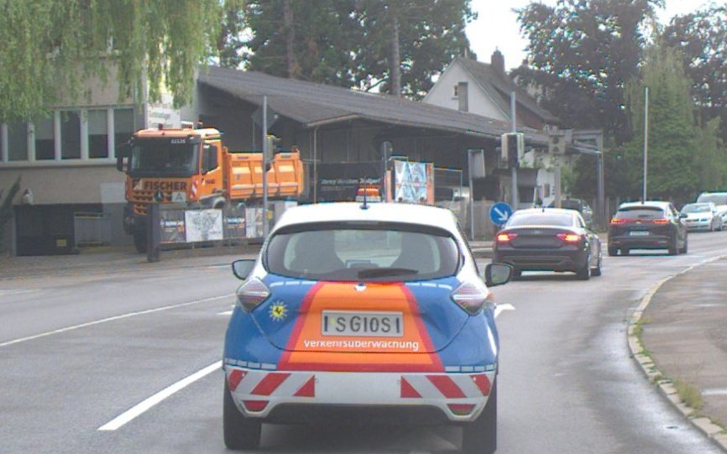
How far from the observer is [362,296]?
16845mm

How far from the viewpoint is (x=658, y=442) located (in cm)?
1827

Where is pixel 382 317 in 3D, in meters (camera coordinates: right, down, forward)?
(0.11, 0.53, 16.81)

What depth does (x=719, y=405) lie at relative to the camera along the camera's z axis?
68.5 ft

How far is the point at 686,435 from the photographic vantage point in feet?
62.6

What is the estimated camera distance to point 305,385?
55.0 feet

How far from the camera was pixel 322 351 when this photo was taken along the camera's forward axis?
16.9 m

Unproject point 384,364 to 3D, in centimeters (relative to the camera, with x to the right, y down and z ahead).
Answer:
(12, 80, 1675)

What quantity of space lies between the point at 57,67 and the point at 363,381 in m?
52.6

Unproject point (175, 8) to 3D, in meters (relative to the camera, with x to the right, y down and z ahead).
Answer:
(-4.76, -5.47, 72.60)

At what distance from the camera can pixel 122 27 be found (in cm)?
7186

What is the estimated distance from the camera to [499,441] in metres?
17.0

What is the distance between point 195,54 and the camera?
7585 centimetres
